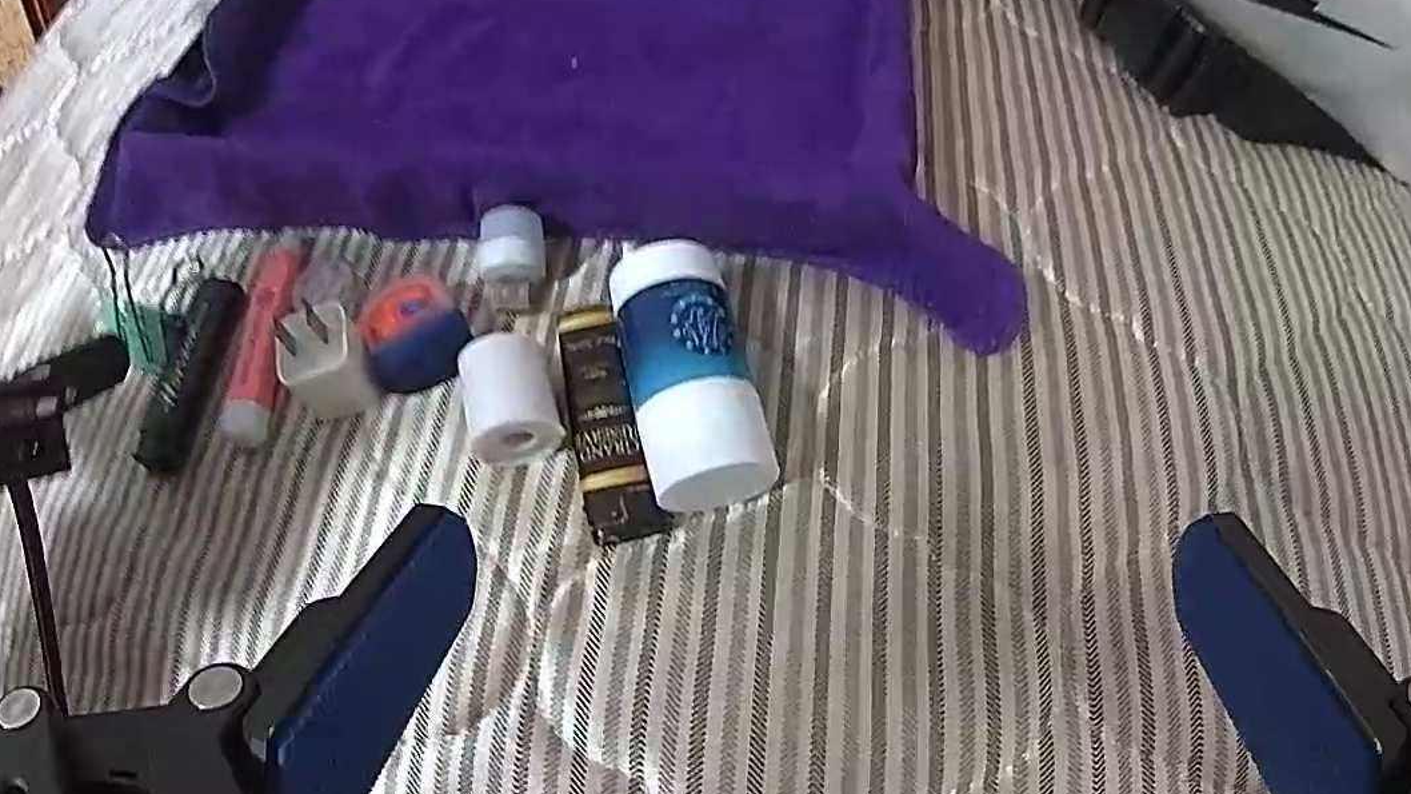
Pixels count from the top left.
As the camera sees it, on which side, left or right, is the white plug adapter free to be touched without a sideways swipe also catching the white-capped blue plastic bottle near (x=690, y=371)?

left

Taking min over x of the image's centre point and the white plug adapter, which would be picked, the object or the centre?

the object

